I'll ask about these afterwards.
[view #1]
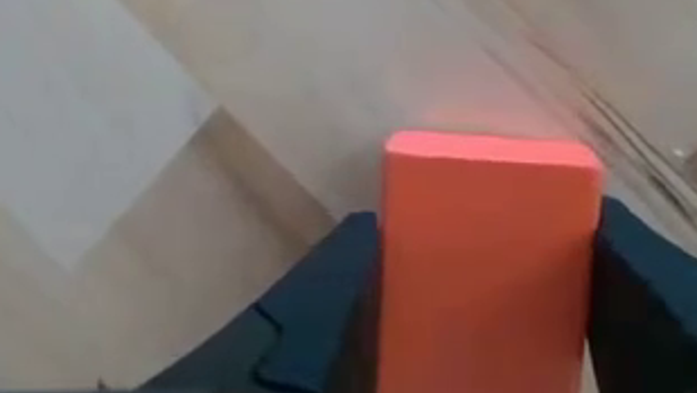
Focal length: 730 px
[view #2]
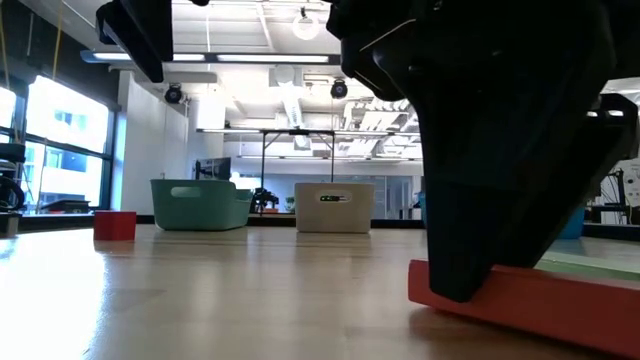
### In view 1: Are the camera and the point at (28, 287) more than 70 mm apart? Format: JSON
{"answer": true}

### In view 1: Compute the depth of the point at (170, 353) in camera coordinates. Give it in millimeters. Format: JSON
{"answer_mm": 108}

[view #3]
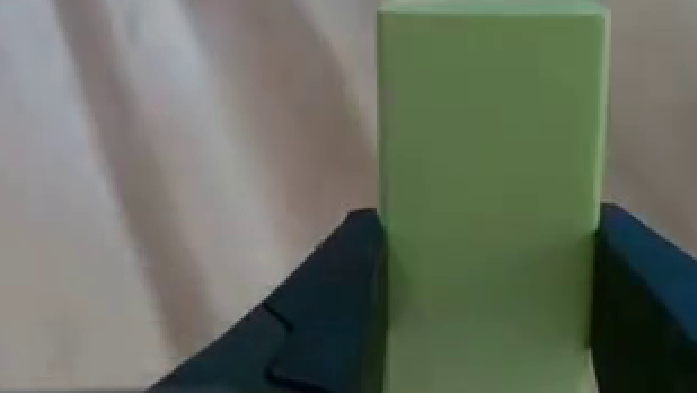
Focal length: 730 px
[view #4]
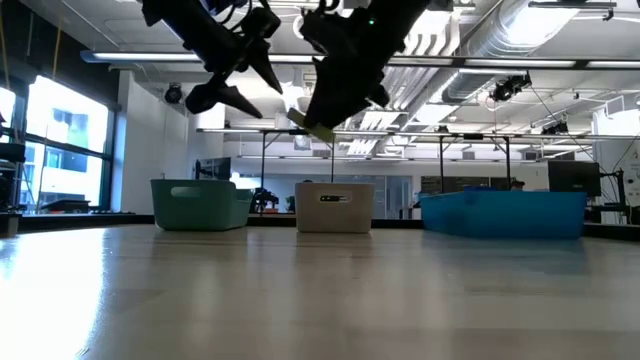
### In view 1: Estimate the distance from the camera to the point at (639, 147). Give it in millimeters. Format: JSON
{"answer_mm": 87}

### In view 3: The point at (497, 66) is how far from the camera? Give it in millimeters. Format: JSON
{"answer_mm": 89}

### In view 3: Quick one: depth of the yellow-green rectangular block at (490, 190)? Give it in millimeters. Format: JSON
{"answer_mm": 94}

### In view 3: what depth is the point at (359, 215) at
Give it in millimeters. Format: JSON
{"answer_mm": 105}

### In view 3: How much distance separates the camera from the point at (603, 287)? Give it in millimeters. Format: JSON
{"answer_mm": 89}

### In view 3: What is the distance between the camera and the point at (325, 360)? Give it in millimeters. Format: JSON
{"answer_mm": 67}

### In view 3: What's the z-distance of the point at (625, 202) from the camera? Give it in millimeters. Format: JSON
{"answer_mm": 250}

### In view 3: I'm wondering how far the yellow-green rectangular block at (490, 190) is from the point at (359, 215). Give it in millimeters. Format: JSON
{"answer_mm": 20}

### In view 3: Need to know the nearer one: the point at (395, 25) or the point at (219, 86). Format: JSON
{"answer": "point at (395, 25)"}

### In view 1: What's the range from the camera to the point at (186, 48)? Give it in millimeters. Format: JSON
{"answer_mm": 95}

